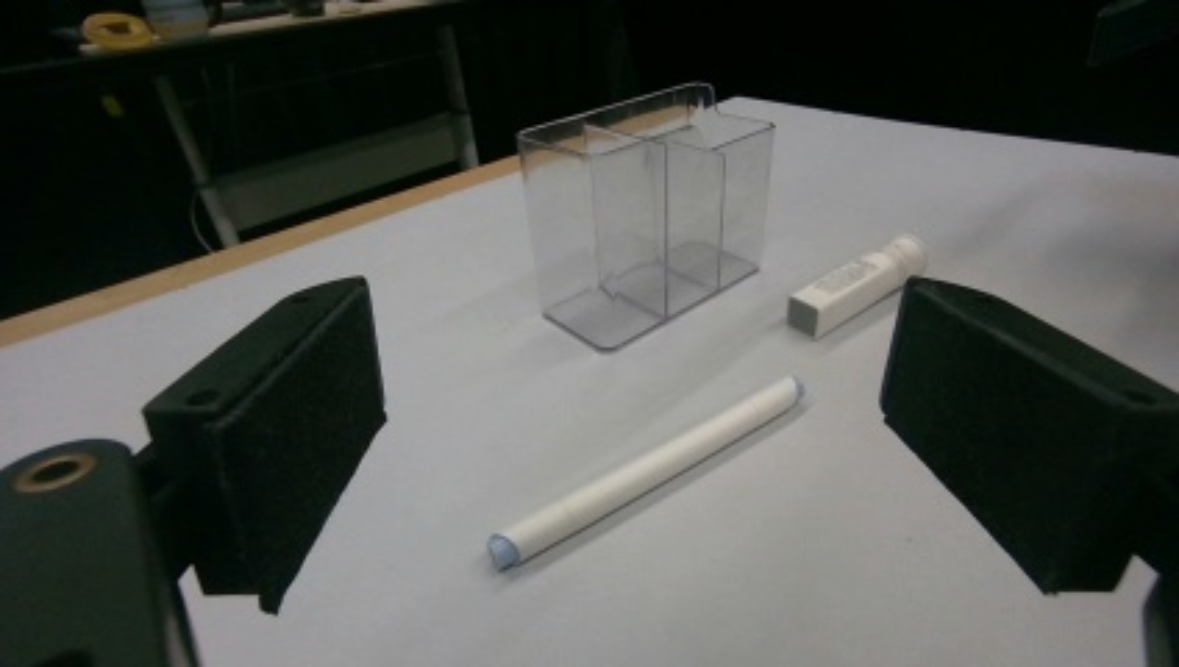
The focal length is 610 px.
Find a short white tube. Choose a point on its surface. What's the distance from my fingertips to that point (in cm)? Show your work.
Where the fingertips would meet: at (643, 344), depth ≈ 11.2 cm
Short white tube: at (838, 298), depth ≈ 29.9 cm
Ahead = object depth - fingertip depth = 29.9 - 11.2 = 18.7 cm
Right of the fingertips ≈ 11.4 cm
Down from the fingertips ≈ -1.9 cm
Straight-line distance = √(ahead² + right² + down²) = √(18.7² + 11.4² + (-1.9)²) = 22.0 cm
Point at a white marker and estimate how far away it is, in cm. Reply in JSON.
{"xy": [518, 543], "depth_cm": 20.6}
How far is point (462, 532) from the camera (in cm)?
22.5
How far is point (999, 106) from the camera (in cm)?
73.7
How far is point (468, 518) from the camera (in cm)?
23.0
